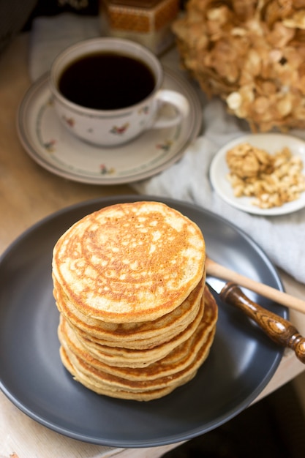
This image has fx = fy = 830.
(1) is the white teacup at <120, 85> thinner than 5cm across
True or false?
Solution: False
